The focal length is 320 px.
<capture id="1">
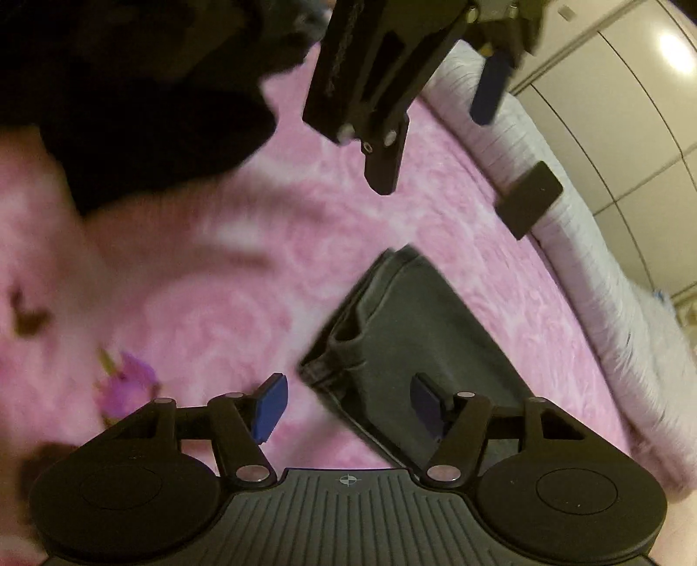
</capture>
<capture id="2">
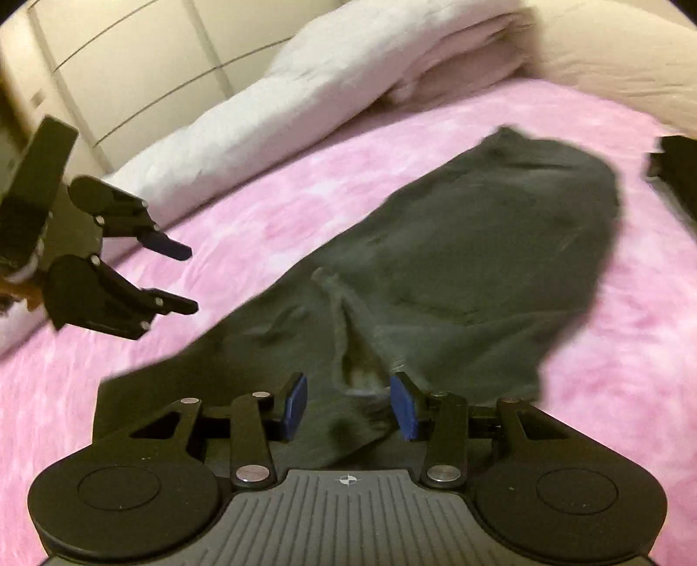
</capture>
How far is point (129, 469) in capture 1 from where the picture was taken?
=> 4.9 centimeters.
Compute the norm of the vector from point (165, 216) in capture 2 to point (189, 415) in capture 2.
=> 60.0 centimeters.
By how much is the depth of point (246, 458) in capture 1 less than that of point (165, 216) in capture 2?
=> 49.3 centimeters.
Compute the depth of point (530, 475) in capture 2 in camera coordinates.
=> 5.0 centimeters.
